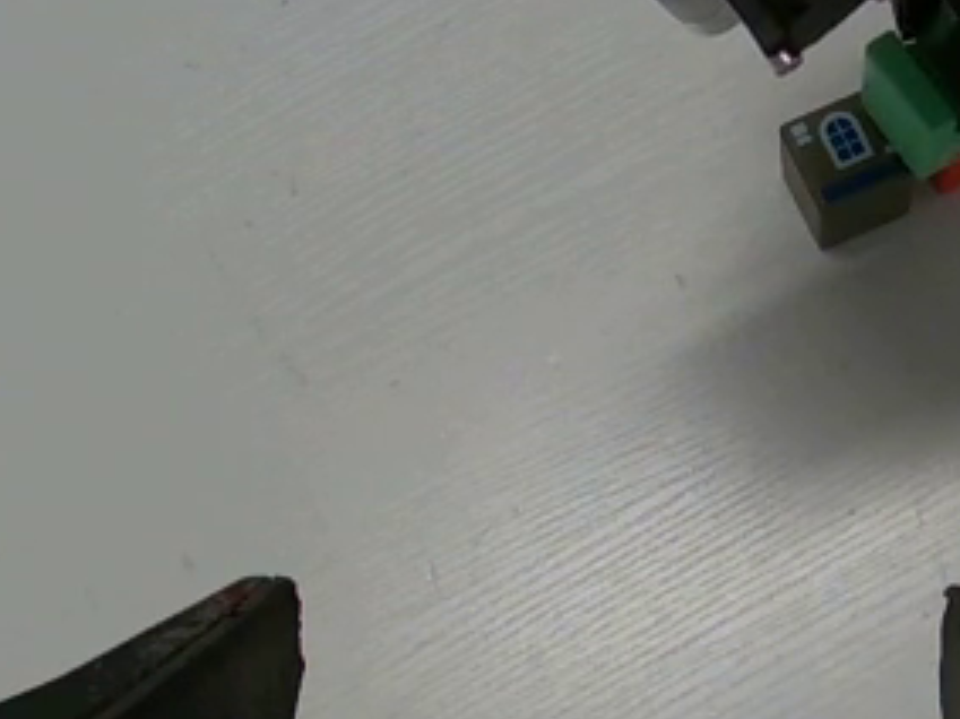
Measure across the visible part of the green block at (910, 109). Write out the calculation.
True span ≈ 3.6 cm
Edges: (866, 55), (952, 161)
Span in pixels = √((952 - 866)² + (161 - 55)²) = 136 px
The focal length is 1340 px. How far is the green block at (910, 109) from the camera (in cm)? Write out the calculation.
Distance from the camera = focal length × true span / span in pixels = 1340 × 3.6 / 136 = 35.5 cm
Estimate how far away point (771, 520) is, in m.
0.375
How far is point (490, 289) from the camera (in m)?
0.402
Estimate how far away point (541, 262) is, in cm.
40.2
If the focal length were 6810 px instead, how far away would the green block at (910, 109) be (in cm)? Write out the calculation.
Distance from the camera = focal length × true span / span in pixels = 6810 × 3.6 / 136 = 180.3 cm
